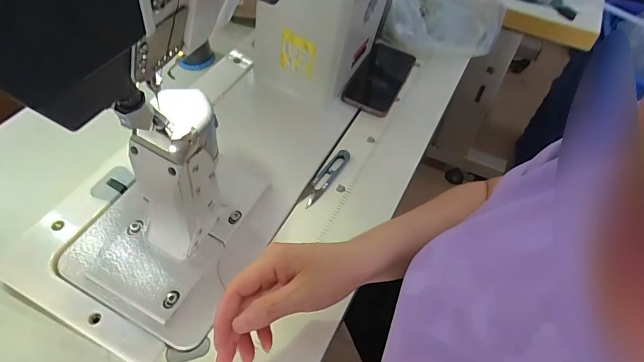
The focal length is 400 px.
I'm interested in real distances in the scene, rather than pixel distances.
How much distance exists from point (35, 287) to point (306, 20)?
549 mm

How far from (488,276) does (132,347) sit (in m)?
0.34

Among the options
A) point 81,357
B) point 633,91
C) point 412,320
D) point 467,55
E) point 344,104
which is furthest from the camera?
point 633,91

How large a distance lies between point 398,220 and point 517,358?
202 millimetres

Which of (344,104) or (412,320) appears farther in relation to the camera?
(344,104)

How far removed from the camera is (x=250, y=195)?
0.49 metres

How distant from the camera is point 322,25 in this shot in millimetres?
722

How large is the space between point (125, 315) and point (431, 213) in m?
0.33

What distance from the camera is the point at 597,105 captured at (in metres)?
1.18

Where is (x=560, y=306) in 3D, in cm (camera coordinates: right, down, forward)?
(13.4, 7.0, 22.4)

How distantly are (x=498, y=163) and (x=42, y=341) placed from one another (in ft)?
4.54

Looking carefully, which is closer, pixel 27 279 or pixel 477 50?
pixel 27 279

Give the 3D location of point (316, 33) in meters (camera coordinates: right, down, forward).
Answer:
(-0.011, -0.274, 0.743)

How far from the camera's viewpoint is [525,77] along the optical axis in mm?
2028

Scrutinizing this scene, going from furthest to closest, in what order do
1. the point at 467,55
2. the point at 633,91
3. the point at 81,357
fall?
the point at 633,91 > the point at 467,55 > the point at 81,357

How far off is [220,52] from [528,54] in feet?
6.16

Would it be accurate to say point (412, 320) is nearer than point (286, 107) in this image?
Yes

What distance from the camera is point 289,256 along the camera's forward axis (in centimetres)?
31.8

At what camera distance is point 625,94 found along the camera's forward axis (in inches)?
45.14

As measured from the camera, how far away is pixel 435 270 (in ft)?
1.02

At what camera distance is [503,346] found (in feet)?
0.76

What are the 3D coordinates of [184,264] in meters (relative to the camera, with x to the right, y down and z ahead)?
(-0.148, 0.089, 0.430)

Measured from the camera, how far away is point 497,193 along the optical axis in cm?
31.5
